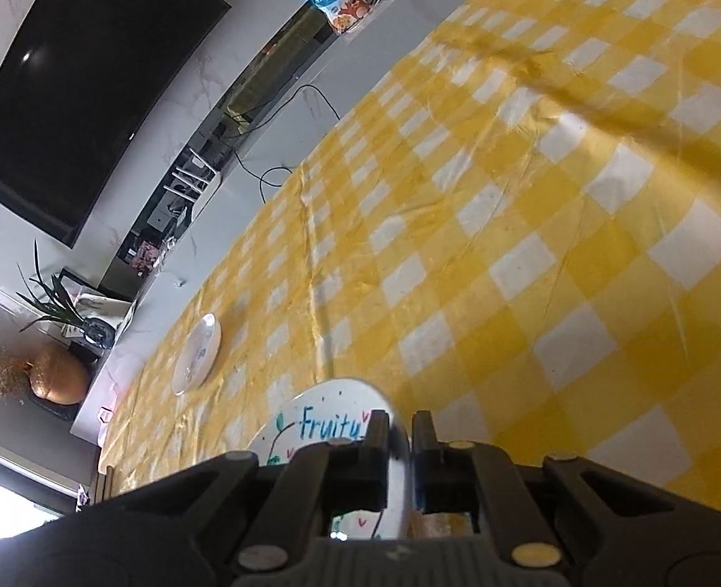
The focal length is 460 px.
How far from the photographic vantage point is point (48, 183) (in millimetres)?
1541

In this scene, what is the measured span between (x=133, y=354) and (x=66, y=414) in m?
0.73

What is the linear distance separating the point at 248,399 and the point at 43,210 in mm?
1805

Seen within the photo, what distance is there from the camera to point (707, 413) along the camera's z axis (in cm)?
11.3

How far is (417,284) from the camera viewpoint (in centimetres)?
26.4

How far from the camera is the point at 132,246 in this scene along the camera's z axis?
1917mm

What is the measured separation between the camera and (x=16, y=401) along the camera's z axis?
6.382ft

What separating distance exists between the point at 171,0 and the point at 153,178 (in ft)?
2.39

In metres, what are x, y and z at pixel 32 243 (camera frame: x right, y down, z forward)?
(-1.492, -0.240, 1.723)

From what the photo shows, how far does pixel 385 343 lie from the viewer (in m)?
0.26

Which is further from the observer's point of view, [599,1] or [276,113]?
[276,113]

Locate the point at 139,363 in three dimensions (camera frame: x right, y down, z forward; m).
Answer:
(-1.011, 0.305, 1.942)

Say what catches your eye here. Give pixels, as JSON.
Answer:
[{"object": "small dish", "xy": [197, 353]}]

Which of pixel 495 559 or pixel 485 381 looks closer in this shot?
pixel 495 559

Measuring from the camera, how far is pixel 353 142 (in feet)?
1.53

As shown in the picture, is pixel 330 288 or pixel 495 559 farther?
pixel 330 288

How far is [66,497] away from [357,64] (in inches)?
102.95

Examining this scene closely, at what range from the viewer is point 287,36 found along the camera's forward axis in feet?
5.02
